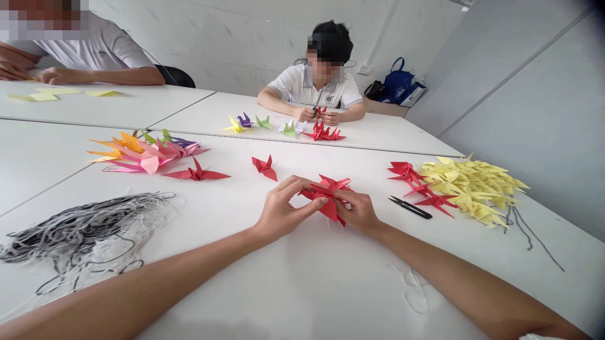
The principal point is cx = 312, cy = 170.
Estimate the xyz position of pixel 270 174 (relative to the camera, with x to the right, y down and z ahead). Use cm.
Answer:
(-10.3, 1.4, 36.5)

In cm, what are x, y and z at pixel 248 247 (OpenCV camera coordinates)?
(-8.5, 13.7, 19.9)

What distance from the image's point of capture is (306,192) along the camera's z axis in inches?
9.43

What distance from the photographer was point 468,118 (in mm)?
1194

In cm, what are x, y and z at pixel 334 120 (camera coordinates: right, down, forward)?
(10.0, -30.4, 68.4)

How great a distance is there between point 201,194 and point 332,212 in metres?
0.261

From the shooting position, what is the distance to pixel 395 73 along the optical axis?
1497mm

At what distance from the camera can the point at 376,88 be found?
1.611 meters

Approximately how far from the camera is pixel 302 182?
0.224m

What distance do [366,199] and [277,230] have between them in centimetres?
15.2

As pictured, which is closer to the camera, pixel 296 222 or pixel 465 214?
pixel 296 222

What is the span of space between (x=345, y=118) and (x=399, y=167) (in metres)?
0.473

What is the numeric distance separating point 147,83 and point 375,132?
1184mm

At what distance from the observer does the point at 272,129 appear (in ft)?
1.865

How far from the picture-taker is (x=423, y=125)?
155.5cm

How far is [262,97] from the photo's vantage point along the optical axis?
0.758 m

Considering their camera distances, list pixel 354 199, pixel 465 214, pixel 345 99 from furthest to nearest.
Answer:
pixel 345 99, pixel 465 214, pixel 354 199

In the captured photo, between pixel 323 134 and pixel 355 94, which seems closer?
pixel 323 134

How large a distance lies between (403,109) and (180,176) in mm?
2188

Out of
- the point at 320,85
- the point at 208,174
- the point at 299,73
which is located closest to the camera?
the point at 208,174

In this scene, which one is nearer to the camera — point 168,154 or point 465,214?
point 168,154

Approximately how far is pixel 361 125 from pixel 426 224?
69.6cm

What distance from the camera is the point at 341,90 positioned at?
87.0 centimetres
